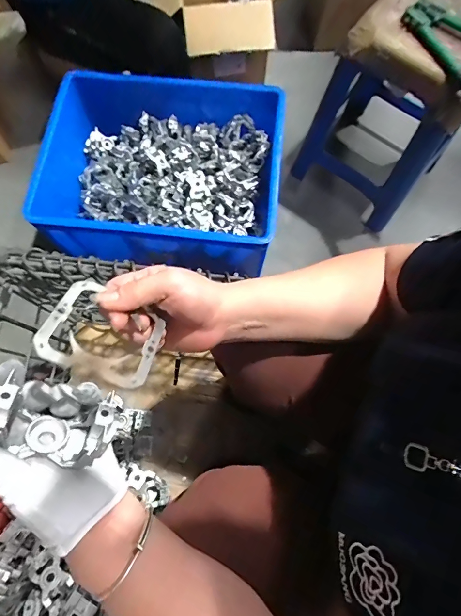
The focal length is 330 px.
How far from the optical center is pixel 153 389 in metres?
0.741

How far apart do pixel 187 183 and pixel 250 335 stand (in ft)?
1.864

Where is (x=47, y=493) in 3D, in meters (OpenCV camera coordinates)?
(-0.130, 0.131, 0.237)

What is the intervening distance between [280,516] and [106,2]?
3.667 ft

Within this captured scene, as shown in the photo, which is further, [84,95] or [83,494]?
[84,95]

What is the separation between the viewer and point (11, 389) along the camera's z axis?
0.235 m

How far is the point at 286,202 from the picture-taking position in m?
1.063

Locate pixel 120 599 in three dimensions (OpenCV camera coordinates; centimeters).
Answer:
(-8.0, 21.2, 24.3)

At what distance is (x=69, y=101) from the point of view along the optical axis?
80.6 cm

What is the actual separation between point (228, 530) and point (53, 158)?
0.848 metres

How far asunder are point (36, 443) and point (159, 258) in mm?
608

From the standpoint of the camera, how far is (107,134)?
2.885ft

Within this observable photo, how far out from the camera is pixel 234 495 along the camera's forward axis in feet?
1.156

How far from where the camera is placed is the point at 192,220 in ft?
2.471

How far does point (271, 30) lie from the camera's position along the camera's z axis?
0.837 m

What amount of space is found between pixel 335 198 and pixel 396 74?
0.343m

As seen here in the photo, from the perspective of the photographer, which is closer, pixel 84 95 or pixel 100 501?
pixel 100 501

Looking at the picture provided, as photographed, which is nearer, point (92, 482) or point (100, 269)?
point (92, 482)

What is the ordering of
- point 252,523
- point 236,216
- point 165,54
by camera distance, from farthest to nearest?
point 165,54
point 236,216
point 252,523

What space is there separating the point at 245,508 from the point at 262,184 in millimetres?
693

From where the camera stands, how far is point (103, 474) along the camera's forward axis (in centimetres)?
27.1

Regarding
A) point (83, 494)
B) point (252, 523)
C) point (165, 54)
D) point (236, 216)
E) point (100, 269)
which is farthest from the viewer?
point (165, 54)

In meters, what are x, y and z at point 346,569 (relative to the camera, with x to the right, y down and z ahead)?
(0.079, 0.177, 0.226)
